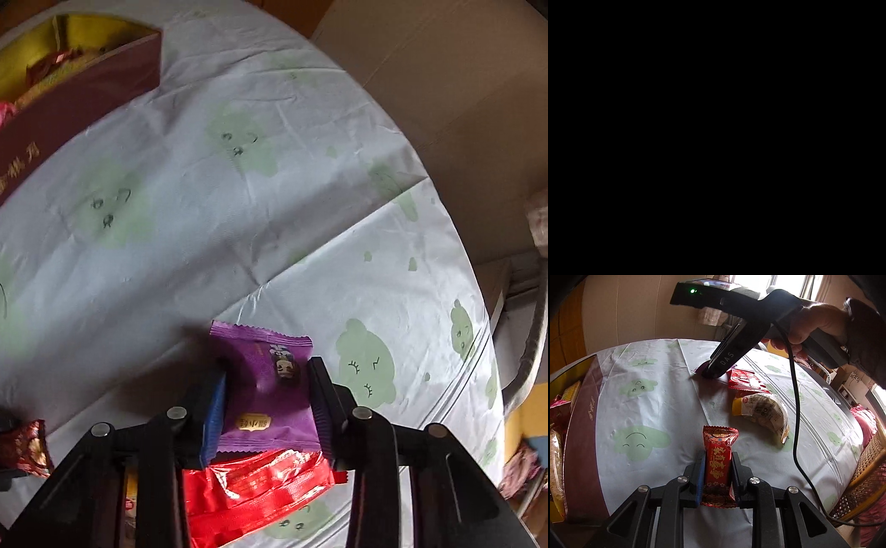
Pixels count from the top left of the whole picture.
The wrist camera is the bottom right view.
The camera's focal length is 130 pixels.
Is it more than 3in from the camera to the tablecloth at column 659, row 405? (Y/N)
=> Y
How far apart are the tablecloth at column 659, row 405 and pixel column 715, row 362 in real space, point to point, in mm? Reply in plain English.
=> The Euclidean distance from the tablecloth at column 659, row 405 to pixel column 715, row 362 measures 89mm.
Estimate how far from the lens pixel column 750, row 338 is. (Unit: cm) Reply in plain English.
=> The camera sees pixel column 750, row 338 at a depth of 9.2cm.
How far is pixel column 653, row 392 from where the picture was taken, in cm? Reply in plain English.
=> In this image, the depth of pixel column 653, row 392 is roughly 16.8cm.
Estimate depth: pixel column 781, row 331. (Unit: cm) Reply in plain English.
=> Looking through the camera, pixel column 781, row 331 is about 8.4cm away.
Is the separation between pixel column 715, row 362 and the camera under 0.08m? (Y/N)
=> N
